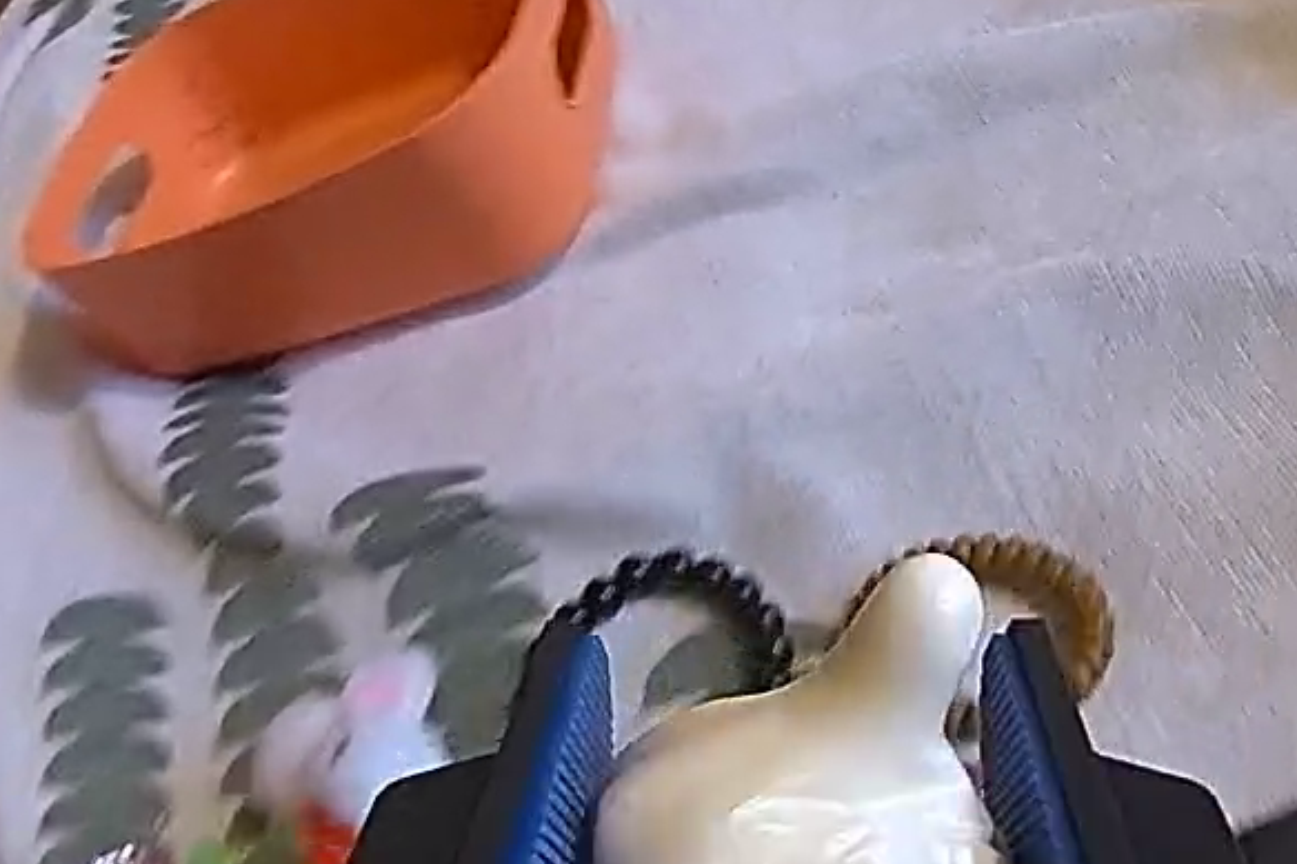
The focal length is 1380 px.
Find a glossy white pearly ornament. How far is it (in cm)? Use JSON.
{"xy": [796, 862], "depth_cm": 9.8}
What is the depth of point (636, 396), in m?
0.351
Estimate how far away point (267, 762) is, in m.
0.288
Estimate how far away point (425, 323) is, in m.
0.412
